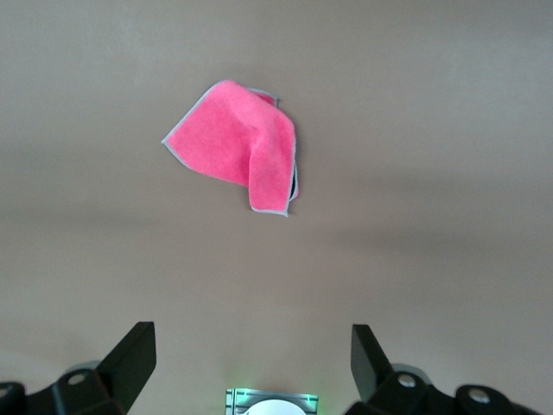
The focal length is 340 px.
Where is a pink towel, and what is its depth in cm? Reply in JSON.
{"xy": [235, 137], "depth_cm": 53.0}
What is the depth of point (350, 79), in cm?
50.1
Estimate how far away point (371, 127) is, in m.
0.52
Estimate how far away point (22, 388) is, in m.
0.11
